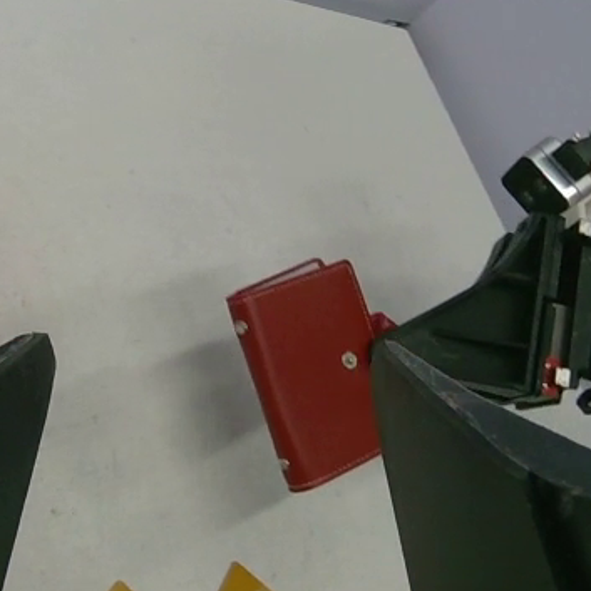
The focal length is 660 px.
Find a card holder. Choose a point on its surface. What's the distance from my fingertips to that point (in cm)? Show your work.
Where the fingertips would meet: pixel (208, 354), depth: about 14.9 cm
Card holder: pixel (307, 328), depth: about 33.9 cm
Ahead = object depth - fingertip depth = 33.9 - 14.9 = 19.0 cm
Right of the fingertips: about 4.4 cm
Down from the fingertips: about 0.9 cm
Straight-line distance = sqrt(ahead^2 + right^2 + down^2) = sqrt(19.0^2 + 4.4^2 + 0.9^2) = 19.5 cm
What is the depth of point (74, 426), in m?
0.373
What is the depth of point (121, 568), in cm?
35.4
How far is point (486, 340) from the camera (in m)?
0.340
